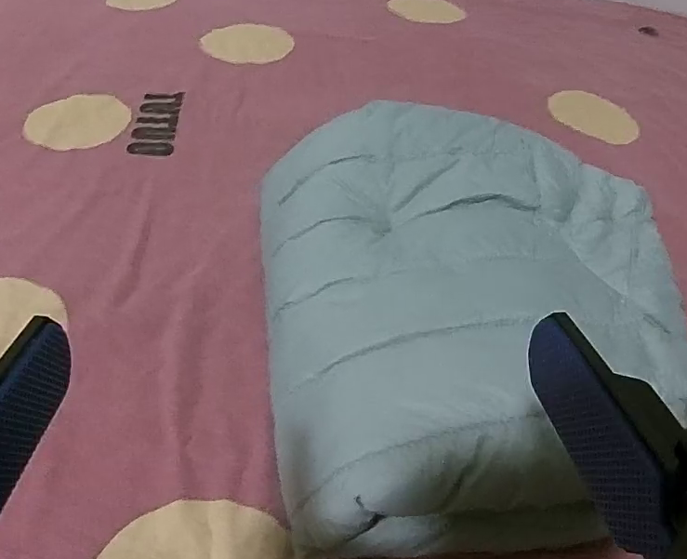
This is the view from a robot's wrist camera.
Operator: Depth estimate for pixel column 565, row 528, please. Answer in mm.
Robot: ~239mm.
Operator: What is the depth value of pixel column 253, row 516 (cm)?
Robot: ~25.2cm.
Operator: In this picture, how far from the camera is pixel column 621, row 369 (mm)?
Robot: ~234mm.
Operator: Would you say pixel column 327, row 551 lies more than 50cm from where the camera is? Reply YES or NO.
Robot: NO.
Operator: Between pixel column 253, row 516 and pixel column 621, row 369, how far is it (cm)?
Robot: ~17.8cm.
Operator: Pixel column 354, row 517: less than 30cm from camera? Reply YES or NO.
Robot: YES.
